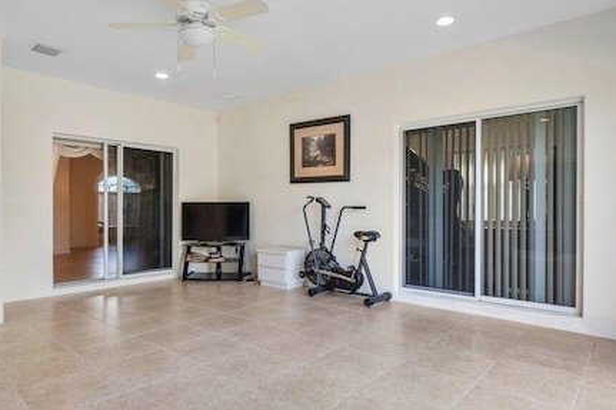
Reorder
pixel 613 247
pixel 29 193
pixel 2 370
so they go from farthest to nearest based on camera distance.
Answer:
pixel 29 193
pixel 613 247
pixel 2 370

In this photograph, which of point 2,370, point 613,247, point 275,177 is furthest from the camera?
point 275,177

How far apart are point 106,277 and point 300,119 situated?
3.90 metres

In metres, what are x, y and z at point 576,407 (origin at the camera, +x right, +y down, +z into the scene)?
(1.63, 1.24, 2.48)

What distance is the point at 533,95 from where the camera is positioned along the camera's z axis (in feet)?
13.5

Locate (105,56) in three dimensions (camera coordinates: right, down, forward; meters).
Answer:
(-2.40, -1.76, 4.53)

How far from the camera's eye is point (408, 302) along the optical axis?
5062 mm

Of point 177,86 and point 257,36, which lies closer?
point 257,36

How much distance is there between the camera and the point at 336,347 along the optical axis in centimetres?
343

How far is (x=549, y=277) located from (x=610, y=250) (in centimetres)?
63

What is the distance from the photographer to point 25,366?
293cm

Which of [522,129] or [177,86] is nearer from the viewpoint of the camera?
[522,129]

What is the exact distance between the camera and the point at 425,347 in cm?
346

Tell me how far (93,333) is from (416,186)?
13.2 ft

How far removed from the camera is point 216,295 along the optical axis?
5.47 meters

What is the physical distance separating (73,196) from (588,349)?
10.9 meters

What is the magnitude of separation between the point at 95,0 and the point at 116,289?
13.3 ft

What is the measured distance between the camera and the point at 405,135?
522cm

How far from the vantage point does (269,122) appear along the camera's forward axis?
6.58 meters

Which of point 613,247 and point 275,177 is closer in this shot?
point 613,247

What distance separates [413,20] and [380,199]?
87.6 inches

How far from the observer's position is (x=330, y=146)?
576 centimetres

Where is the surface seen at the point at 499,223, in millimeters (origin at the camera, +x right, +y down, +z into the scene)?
(2105, 205, 4443)
